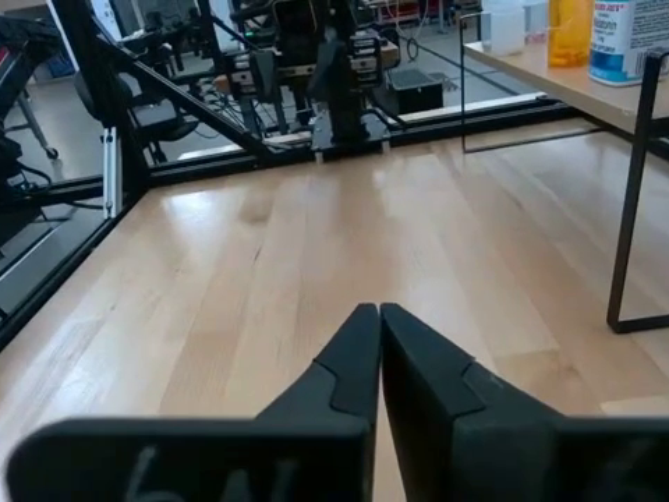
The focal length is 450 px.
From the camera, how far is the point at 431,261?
0.424 m

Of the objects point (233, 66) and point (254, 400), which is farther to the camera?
point (233, 66)

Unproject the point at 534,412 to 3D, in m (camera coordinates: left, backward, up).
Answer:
(-0.027, -0.060, -0.022)

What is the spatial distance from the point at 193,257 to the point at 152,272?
0.046 meters

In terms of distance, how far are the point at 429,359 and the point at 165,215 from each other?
626 mm

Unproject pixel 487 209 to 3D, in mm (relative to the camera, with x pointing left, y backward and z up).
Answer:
(-167, -493, 45)

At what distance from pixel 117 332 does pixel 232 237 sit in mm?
177

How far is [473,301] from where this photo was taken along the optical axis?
1.189 feet

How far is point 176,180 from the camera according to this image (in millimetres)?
759

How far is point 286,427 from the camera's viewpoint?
0.035m

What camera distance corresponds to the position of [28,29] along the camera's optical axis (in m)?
0.800

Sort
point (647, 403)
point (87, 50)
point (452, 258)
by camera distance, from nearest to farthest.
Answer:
point (647, 403) < point (452, 258) < point (87, 50)

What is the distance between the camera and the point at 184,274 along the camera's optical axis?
0.482 metres

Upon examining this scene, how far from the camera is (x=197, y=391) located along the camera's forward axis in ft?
1.072

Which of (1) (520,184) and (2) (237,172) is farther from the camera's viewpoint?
(2) (237,172)

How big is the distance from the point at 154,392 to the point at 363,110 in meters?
0.531

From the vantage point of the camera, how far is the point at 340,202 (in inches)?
22.74

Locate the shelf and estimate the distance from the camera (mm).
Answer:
(618,96), 285 mm
